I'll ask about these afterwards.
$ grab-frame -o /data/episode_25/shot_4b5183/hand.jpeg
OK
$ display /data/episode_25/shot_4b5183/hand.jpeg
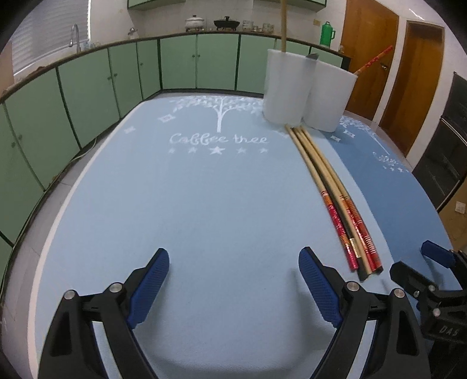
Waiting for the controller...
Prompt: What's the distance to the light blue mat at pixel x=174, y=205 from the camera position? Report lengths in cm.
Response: 15.7

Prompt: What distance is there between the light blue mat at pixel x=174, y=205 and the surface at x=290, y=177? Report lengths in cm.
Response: 12.3

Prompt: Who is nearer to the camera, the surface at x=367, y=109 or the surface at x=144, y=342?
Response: surface at x=144, y=342

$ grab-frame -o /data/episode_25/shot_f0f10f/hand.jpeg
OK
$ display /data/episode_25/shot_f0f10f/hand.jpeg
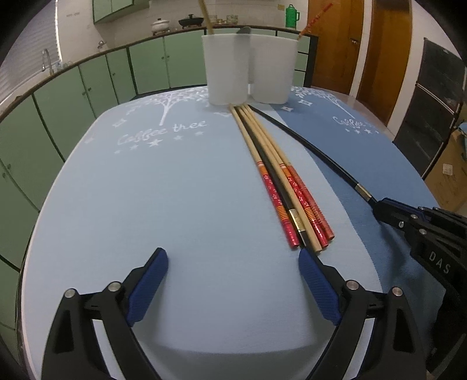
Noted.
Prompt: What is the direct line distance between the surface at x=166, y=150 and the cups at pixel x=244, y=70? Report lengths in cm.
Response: 17.0

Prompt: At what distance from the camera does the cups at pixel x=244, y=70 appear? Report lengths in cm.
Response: 22.1

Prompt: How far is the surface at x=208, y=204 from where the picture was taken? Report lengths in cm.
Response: 14.3

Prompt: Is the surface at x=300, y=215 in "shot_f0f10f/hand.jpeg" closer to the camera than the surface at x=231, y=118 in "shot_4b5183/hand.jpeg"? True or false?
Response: true

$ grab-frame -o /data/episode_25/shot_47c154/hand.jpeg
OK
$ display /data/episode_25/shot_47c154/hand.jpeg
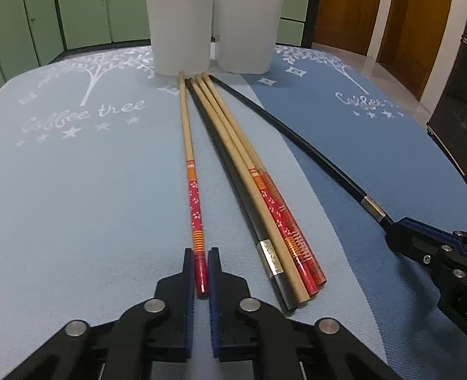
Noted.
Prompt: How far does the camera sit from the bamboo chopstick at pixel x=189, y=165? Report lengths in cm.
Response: 16.6

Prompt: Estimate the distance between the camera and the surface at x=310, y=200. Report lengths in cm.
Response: 16.2

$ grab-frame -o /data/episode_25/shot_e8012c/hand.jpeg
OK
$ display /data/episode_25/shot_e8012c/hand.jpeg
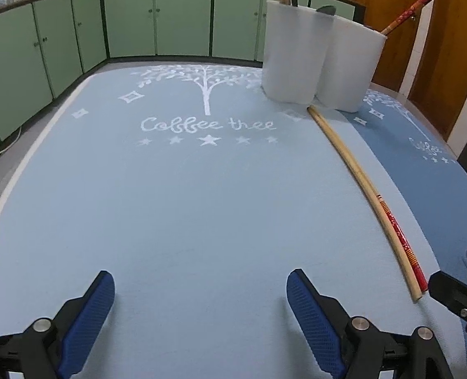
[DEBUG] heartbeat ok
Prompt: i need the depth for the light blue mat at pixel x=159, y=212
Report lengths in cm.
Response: 15.7

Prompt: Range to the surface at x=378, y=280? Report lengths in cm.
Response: 13.9

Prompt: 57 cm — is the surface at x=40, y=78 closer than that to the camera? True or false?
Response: false

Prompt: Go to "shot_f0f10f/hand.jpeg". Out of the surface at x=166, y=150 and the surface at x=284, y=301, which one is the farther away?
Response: surface at x=166, y=150

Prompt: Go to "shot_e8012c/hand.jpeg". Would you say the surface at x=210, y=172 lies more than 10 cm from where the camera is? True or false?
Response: true

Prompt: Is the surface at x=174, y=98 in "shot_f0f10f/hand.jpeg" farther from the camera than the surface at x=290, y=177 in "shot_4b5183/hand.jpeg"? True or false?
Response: true

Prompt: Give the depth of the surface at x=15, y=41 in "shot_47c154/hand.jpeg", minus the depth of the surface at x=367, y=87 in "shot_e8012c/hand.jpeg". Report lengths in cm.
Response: 67.9

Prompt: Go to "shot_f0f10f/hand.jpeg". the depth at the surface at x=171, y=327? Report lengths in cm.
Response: 8.5

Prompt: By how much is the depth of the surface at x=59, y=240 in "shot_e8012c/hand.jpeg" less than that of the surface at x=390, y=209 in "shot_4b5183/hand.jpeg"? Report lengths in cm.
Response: 4.2

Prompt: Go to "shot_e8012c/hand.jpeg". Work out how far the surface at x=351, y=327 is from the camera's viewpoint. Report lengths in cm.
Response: 7.0

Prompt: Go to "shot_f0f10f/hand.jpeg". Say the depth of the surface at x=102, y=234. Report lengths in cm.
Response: 12.3

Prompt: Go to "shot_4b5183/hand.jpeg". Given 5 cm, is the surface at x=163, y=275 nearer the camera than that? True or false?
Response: false

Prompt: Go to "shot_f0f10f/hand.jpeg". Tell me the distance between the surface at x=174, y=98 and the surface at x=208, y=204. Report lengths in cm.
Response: 26.3

